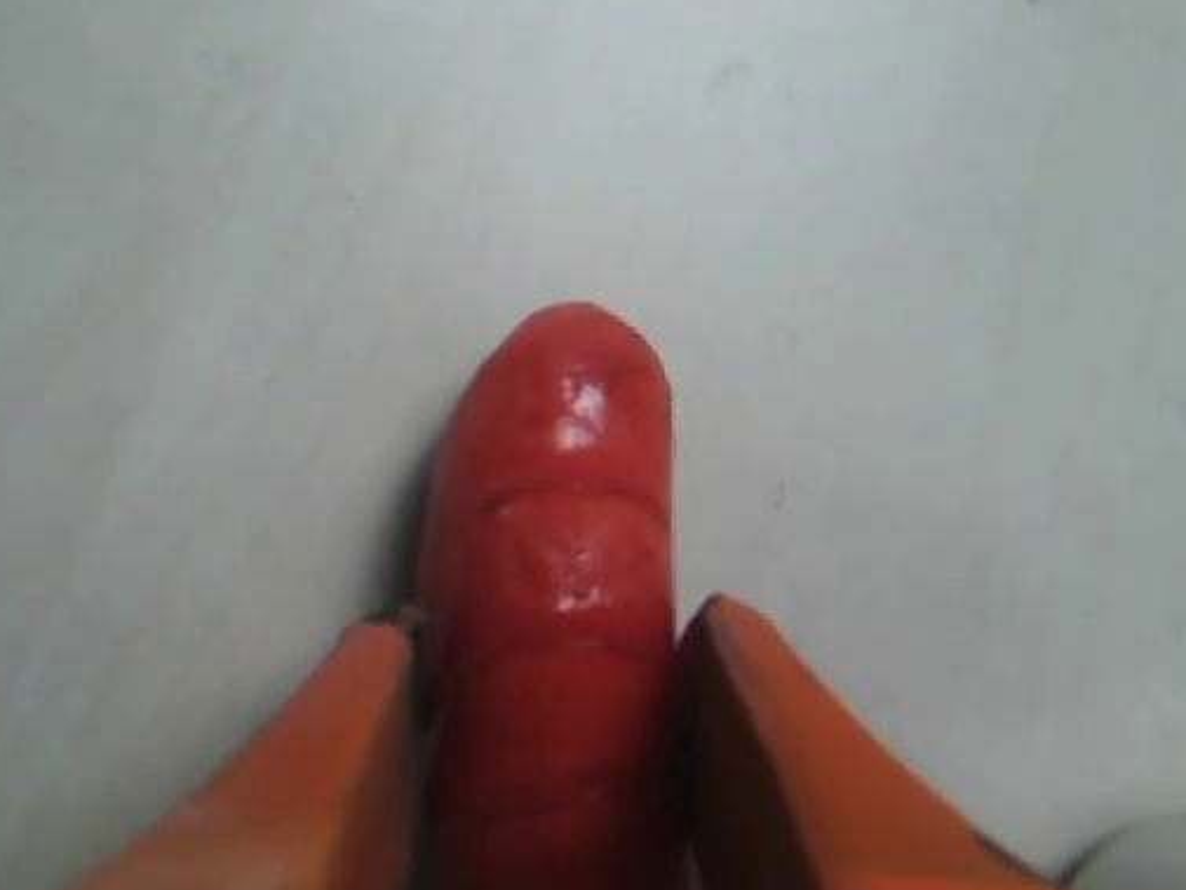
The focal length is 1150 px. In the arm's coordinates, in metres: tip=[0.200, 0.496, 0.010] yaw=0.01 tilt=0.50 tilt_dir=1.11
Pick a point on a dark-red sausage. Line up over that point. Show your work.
Dark-red sausage: pixel (546, 581)
Going straight down, the gripper lands at: (562, 693)
Gap right in the image ~ -0.006 m
Gap up in the image ~ 0.012 m
Image right, in the arm's axes = (cos(yaw), sin(yaw)) = (cos(0.01), sin(0.01)) = (1.000, 0.010)
Image up, in the arm's axes = (-sin(yaw), cos(yaw)) = (-0.010, 1.000)
Move = gap right * image right + gap up * image up = -0.006 * (1.000, 0.010) + 0.012 * (-0.010, 1.000) = (-0.006, 0.012) m
Target = tip + move = (0.200, 0.496) + (-0.006, 0.012) = (0.194, 0.508) m
Distance to move = sqrt((-0.006)**2 + 0.012**2) = 0.013 m
Lined up already (within 0.02 m)? 0.013 < 0.02, so yes
